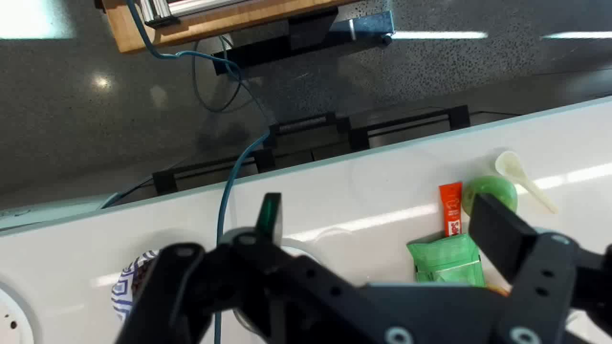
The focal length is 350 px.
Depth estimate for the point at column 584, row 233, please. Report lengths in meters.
Depth: 0.56 m.
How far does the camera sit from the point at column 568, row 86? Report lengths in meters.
Its depth is about 1.35 m.
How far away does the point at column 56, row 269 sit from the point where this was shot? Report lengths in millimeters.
I'd say 532 mm.
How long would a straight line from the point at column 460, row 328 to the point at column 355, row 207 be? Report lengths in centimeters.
I get 45 cm.
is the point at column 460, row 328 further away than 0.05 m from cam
Yes.
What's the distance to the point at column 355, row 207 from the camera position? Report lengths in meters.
0.53 m or so.
